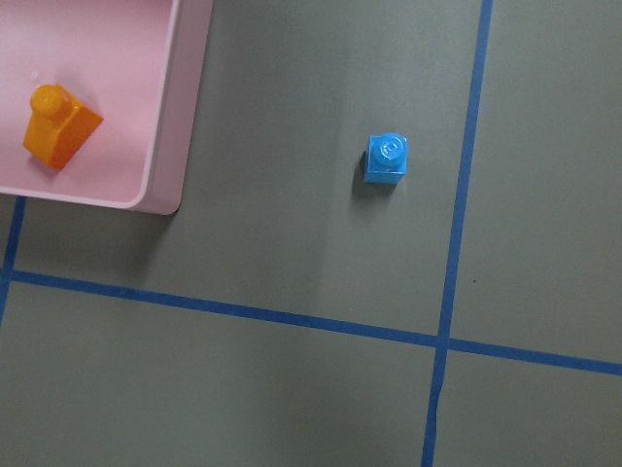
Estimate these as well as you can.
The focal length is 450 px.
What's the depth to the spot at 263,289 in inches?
Looking through the camera, the spot at 263,289 is about 15.6 inches away.
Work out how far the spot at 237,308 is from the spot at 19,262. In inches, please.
A string stretched from the spot at 237,308 to the spot at 19,262 would measure 7.9 inches.
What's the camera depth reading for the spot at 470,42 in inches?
The range from the camera to the spot at 470,42 is 16.3 inches.
